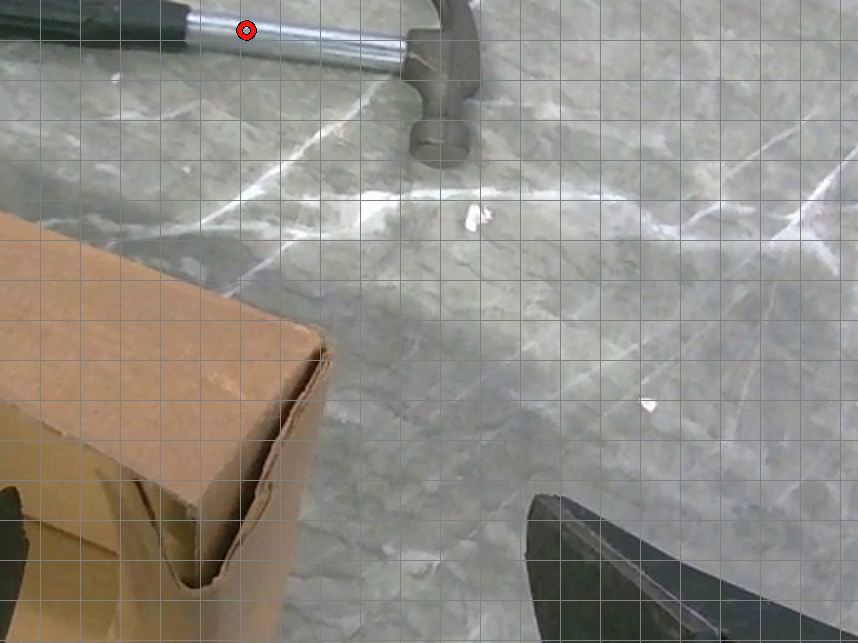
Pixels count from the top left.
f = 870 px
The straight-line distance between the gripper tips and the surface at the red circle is 16.7 cm.
